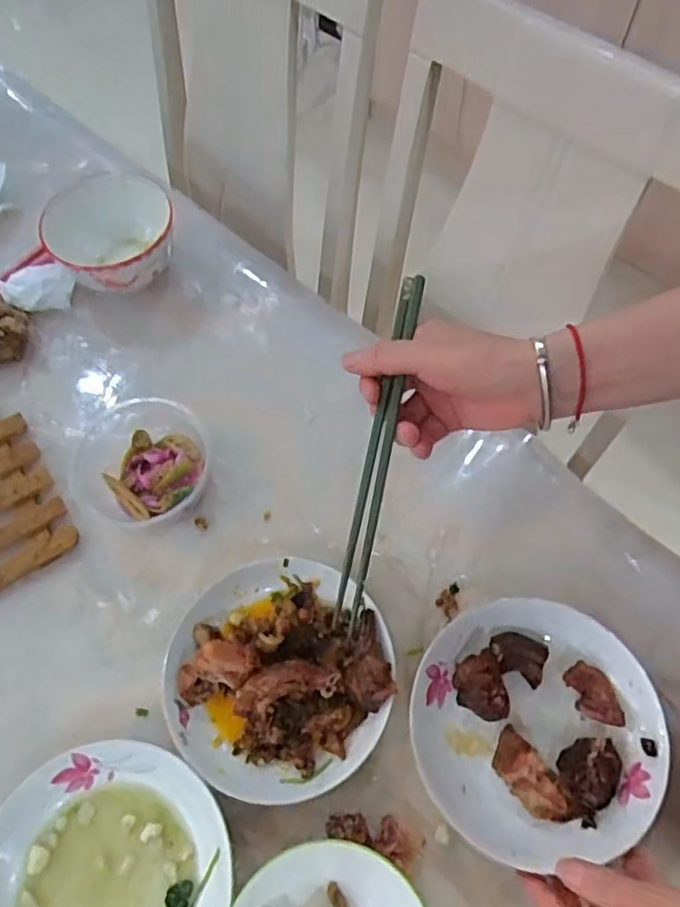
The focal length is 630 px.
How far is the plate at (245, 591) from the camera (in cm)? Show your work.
Edge pixels: (275, 557), (275, 807)
Actual span ≈ 18.2 cm
Span in the image = 807 - 557 = 250 px
Distance = focal length · actual span / span in the image = 630 · 18.2 / 250 = 45.9 cm
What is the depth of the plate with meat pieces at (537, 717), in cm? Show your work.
Edge pixels: (539, 599), (540, 875)
Actual span ≈ 19.5 cm
Span in the image = √((540 - 539)² + (875 - 599)²) = 276 px
Distance = focal length · actual span / span in the image = 630 · 19.5 / 276 = 44.5 cm
